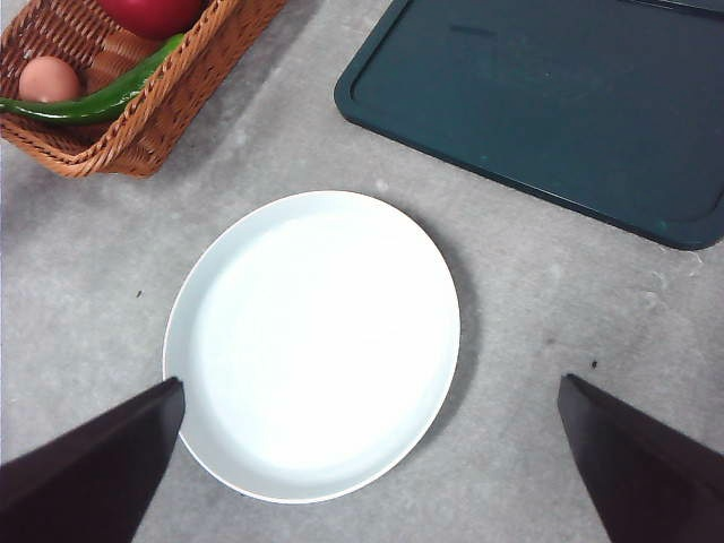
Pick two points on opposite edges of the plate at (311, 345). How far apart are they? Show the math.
Real span: about 18.4 cm
Edge pixels: (274, 202), (352, 492)
Apparent span = sqrt((352 - 274)^2 + (492 - 202)^2) = 300 px
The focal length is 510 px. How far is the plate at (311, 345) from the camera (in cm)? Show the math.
Depth = focal length * real span / apparent span = 510 * 18.4 / 300 = 31.3 cm
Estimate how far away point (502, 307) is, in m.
0.293
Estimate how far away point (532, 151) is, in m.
0.317
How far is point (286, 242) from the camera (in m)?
0.340
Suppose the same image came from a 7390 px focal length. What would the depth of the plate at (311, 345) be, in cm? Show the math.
Depth = focal length * real span / apparent span = 7390 * 18.4 / 300 = 453.3 cm
